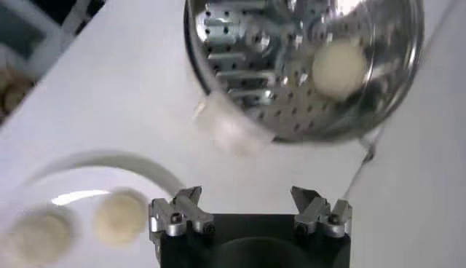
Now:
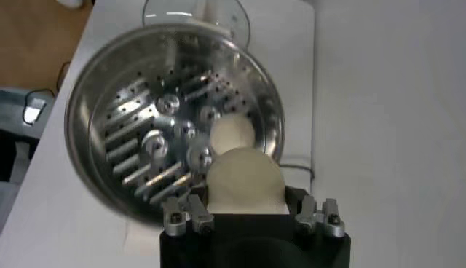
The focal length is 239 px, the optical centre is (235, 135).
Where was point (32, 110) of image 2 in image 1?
out of view
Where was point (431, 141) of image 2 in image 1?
out of view
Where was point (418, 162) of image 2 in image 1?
out of view
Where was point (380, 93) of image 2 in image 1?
out of view
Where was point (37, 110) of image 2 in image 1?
out of view
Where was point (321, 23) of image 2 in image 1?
out of view
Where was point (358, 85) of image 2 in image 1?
out of view
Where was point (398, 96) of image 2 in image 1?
out of view
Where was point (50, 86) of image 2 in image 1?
out of view
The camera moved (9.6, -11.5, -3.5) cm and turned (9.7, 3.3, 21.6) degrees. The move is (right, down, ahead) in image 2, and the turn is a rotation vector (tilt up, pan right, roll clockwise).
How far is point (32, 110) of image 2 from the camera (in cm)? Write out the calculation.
Match in image 1: out of view, so can't triangulate
Estimated depth ≈ 97.0 cm
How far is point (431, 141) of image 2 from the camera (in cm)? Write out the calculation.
Match in image 1: out of view, so can't triangulate
Estimated depth ≈ 32.4 cm
